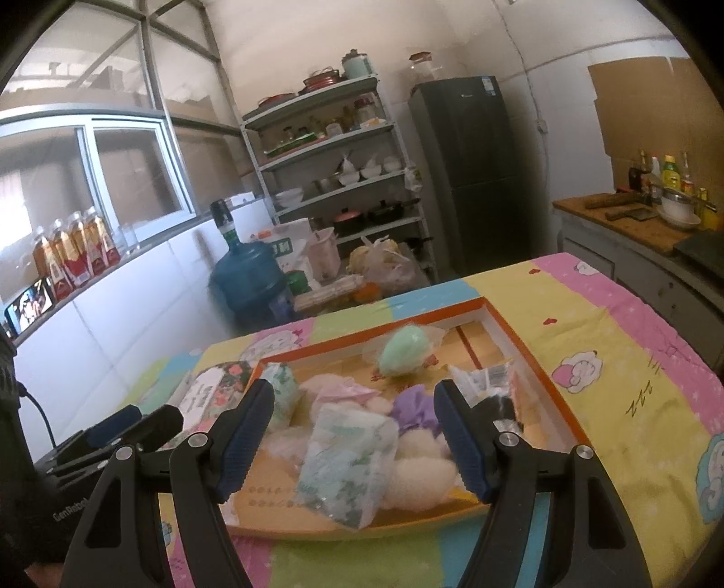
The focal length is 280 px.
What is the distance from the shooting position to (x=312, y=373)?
0.34 metres

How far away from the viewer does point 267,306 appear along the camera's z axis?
101.6 cm

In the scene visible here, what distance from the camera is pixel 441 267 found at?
221.7cm

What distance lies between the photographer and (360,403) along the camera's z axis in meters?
0.21

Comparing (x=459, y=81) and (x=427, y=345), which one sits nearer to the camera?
(x=427, y=345)

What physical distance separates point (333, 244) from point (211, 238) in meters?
0.68

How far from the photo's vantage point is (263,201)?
1759mm

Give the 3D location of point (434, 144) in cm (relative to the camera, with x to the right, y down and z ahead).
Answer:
(50.4, -106.7, 152.0)

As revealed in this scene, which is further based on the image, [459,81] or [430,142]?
[430,142]

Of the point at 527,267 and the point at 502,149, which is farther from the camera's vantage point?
the point at 502,149

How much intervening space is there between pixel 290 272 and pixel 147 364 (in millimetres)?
824

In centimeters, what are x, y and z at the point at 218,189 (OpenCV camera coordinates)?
(-90.9, -79.1, 155.7)

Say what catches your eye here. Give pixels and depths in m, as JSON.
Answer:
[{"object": "snack packet", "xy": [491, 385], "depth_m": 0.177}]

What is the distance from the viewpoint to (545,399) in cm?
18.3

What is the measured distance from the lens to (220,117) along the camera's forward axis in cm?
164.9

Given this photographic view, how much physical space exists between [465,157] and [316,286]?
121.2 centimetres

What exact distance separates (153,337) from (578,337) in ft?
2.98

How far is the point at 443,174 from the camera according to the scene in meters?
1.60
